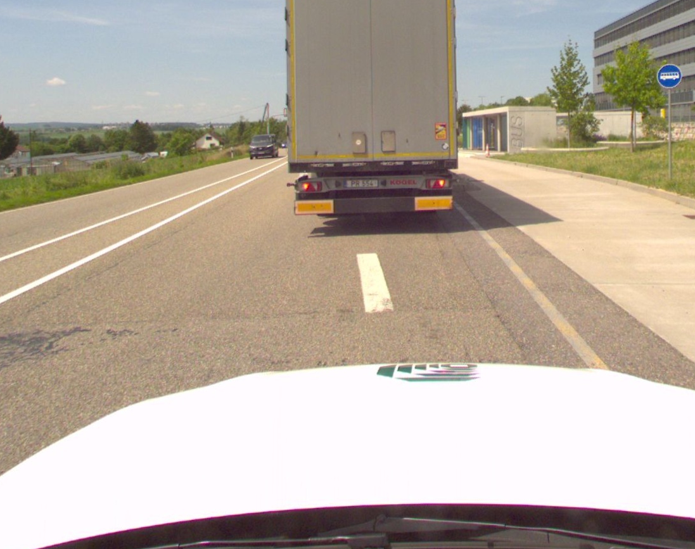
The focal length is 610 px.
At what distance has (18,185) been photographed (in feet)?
72.3

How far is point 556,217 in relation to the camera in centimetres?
1051

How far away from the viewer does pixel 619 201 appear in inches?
493

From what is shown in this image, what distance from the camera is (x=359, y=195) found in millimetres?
10226

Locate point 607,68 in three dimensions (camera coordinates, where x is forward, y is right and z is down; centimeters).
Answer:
(2402, 1113, -849)

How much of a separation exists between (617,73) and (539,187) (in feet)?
36.7

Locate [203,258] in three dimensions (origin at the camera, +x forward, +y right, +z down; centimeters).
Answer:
(817, -178, -25)

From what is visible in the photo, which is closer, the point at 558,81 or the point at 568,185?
the point at 568,185

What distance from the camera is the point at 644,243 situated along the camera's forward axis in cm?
785

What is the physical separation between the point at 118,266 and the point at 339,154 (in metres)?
3.19

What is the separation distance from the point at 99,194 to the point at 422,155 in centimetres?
1530

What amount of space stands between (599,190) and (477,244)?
7907 millimetres

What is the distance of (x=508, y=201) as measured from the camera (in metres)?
13.1

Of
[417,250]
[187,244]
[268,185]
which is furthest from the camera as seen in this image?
[268,185]

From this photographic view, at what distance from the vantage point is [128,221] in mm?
12405

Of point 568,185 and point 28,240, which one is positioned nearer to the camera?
point 28,240

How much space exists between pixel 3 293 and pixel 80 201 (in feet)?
41.4

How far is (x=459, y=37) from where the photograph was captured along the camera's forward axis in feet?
27.7

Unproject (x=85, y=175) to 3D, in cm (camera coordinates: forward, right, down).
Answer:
(2590, -1042, -408)

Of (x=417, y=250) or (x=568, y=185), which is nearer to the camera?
(x=417, y=250)

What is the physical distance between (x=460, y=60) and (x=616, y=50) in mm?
18669

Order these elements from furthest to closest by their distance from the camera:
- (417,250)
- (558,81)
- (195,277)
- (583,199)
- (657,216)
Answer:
1. (558,81)
2. (583,199)
3. (657,216)
4. (417,250)
5. (195,277)

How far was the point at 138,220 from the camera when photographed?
12409 millimetres
